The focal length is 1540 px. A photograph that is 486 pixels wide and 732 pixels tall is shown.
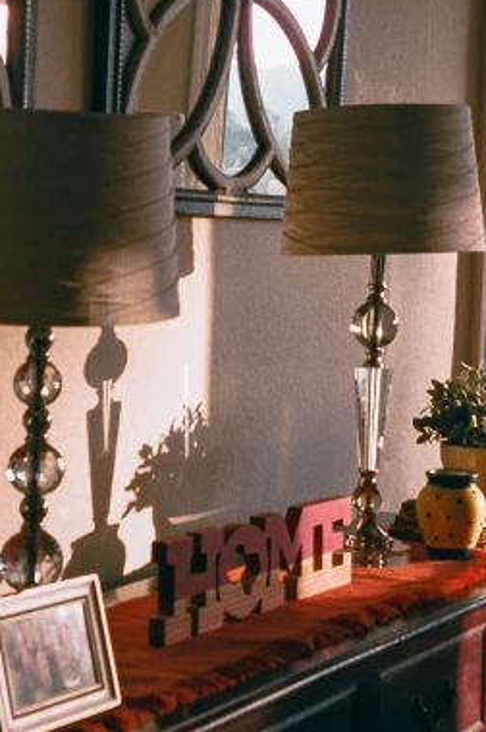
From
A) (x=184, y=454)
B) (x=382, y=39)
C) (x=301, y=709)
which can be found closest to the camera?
(x=301, y=709)

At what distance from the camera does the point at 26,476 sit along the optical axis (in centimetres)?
181

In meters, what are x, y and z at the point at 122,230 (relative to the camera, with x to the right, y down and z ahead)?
(-0.13, -0.14, 1.61)

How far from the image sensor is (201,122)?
7.77 ft

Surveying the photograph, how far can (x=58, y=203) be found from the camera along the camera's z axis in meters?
1.56

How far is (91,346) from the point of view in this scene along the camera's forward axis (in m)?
2.23

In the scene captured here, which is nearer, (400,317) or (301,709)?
(301,709)

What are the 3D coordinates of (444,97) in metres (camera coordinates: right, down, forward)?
(0.42, -0.55, 3.17)

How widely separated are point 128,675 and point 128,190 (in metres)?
0.57

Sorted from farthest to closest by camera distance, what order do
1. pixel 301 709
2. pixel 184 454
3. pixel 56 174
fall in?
1. pixel 184 454
2. pixel 301 709
3. pixel 56 174

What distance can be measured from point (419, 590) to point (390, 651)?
0.17m

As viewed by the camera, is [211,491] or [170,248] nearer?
[170,248]

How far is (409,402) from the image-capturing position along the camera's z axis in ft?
10.2

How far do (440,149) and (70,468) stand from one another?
0.73 meters

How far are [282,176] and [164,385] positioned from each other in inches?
17.8

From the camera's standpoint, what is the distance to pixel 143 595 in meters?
2.18

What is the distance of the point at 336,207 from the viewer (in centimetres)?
231

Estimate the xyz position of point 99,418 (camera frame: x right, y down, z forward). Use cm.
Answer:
(-21, 8, 226)

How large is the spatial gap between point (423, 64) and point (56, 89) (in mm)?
1170

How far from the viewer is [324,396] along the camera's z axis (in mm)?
2829

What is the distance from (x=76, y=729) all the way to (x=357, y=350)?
4.71ft

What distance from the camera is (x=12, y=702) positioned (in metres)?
1.56
